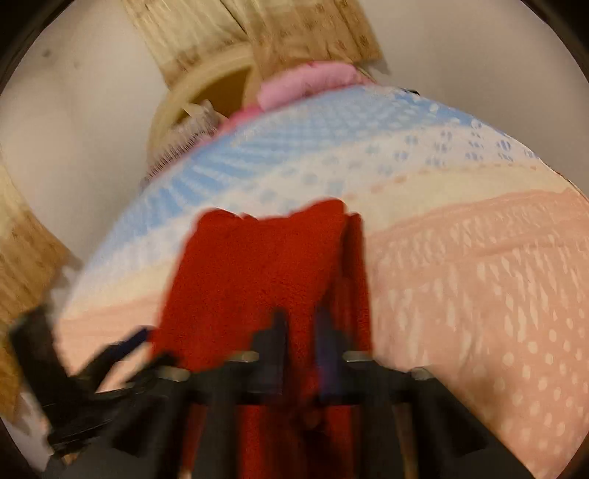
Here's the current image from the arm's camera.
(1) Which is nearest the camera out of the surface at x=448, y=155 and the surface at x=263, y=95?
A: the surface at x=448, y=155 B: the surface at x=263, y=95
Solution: A
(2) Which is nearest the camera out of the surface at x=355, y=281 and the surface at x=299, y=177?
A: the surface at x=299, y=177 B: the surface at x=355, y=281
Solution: B
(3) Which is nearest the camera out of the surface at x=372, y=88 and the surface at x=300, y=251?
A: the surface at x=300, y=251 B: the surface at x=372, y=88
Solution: A
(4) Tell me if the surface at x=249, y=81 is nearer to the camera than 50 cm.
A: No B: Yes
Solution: A
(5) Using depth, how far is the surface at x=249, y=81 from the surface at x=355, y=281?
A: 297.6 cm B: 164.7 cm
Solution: B
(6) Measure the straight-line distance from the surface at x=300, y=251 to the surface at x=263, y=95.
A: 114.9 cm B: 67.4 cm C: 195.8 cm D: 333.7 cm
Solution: A
